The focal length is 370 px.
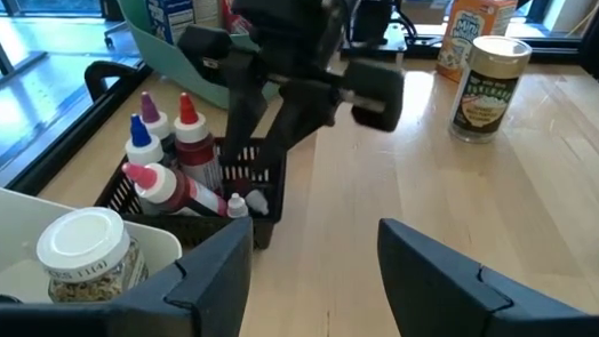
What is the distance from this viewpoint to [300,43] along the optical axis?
0.905 ft

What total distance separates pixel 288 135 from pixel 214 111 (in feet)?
0.873

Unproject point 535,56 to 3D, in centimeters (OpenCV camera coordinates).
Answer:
(39.9, -19.0, 64.4)

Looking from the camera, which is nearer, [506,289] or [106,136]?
[506,289]

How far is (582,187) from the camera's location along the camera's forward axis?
0.403 meters

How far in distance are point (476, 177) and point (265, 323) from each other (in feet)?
0.913

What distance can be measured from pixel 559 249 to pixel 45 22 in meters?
4.277

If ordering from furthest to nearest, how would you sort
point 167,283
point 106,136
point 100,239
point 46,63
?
point 46,63 > point 106,136 > point 100,239 > point 167,283

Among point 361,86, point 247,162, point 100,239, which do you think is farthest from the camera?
point 247,162

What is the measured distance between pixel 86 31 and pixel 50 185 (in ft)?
11.276

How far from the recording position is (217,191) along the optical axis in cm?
35.6

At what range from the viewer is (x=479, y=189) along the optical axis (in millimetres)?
400

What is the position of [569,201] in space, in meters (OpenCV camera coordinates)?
(0.274, 0.034, 0.387)

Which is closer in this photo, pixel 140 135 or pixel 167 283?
pixel 167 283

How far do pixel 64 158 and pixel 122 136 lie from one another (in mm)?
73

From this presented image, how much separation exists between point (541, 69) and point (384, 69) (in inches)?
20.36

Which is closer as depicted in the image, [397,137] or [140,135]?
[140,135]

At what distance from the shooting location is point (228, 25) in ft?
1.876

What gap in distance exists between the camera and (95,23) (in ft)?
10.844

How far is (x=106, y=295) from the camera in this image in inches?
7.77

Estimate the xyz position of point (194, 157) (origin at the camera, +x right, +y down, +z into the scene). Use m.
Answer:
(-0.092, -0.010, 0.319)

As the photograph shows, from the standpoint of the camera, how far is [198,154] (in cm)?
32.0

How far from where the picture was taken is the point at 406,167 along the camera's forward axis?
42.6cm
